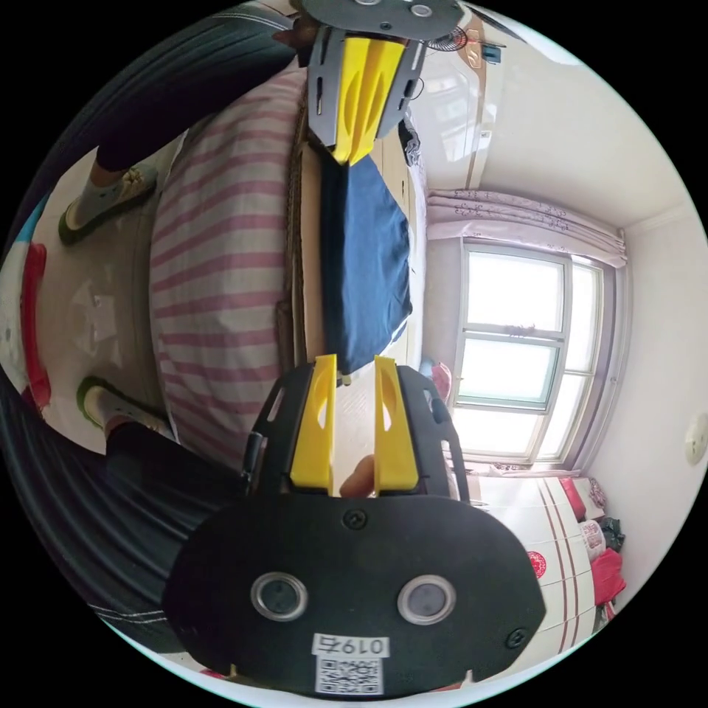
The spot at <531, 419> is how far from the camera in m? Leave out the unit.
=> 2.30
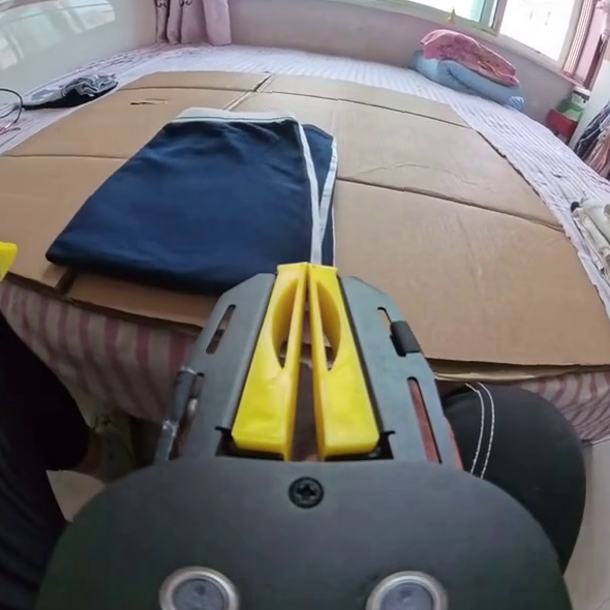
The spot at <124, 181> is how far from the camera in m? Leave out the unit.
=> 0.31
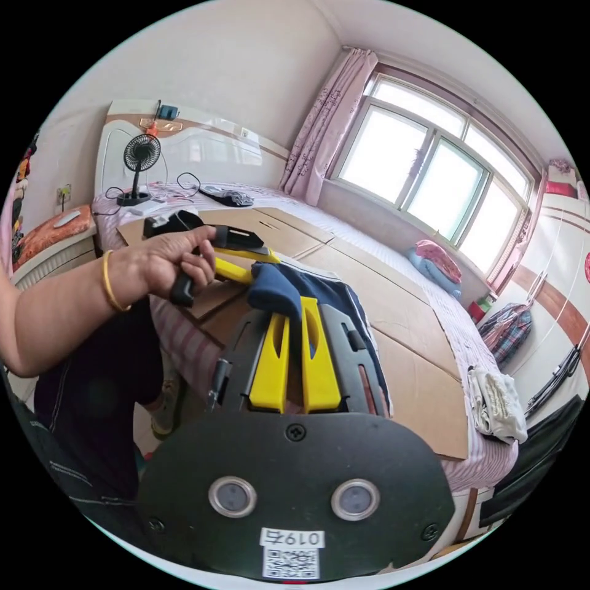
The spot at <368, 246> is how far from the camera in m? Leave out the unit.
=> 1.40
